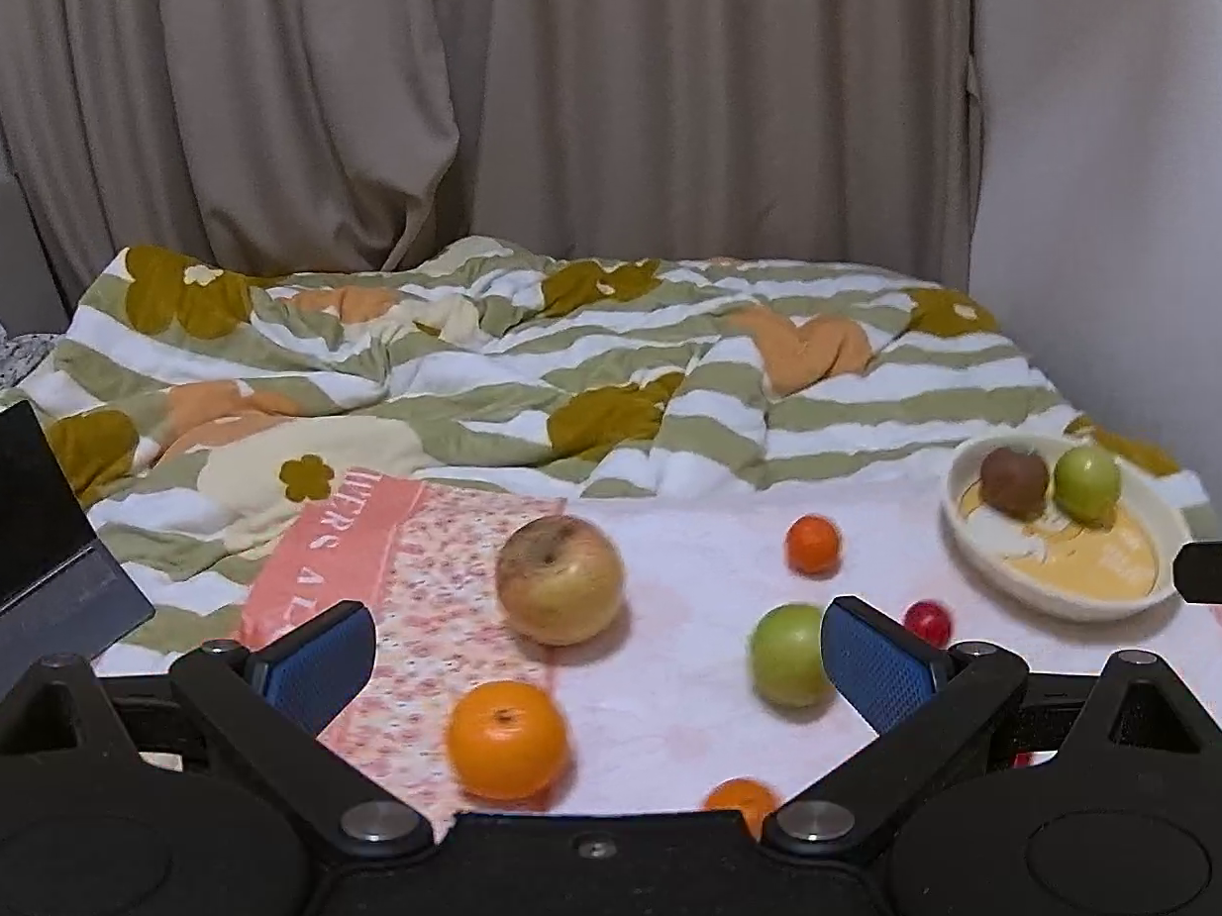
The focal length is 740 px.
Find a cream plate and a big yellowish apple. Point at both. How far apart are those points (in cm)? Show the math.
Cream plate: pixel (1118, 574), depth ≈ 41.4 cm
Big yellowish apple: pixel (557, 574), depth ≈ 38.0 cm
Gap across the image ≈ 38.1 cm
Depth gap = 41.4 - 38.0 = 3.4 cm
Distance = √(gap across the image² + depth gap²) = √(38.1² + 3.4²) = 38.3 cm
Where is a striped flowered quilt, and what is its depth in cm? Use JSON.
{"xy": [204, 400], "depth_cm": 93.5}
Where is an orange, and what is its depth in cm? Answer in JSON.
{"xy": [507, 745], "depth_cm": 30.7}
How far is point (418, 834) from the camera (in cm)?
6.1
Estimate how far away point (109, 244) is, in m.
1.38
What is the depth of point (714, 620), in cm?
42.0
